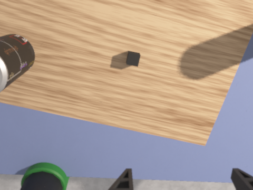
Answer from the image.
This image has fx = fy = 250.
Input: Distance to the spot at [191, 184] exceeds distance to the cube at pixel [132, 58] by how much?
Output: 122.3 cm
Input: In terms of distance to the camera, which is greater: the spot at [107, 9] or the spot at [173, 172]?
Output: the spot at [173, 172]
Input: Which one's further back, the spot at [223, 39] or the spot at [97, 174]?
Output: the spot at [97, 174]
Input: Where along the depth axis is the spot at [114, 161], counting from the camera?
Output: 49.8 cm
